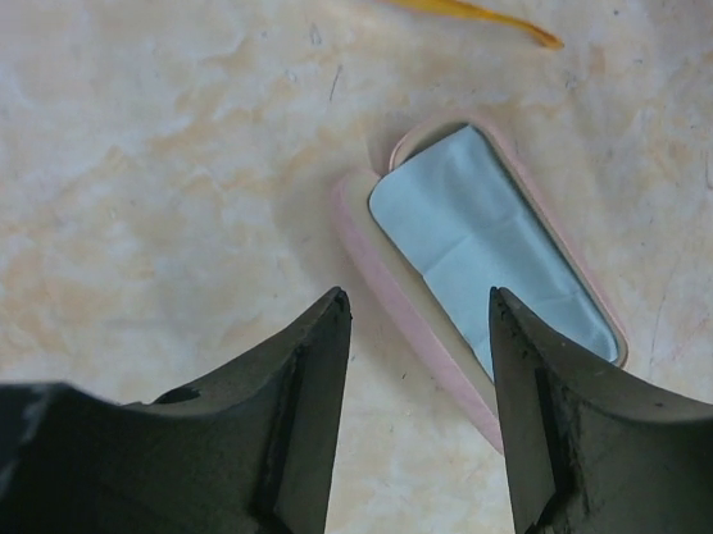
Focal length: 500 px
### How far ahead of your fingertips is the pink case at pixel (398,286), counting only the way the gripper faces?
58 mm

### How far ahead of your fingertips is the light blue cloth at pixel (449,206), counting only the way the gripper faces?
91 mm

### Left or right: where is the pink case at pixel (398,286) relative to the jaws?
left

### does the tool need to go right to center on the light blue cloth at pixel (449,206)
yes

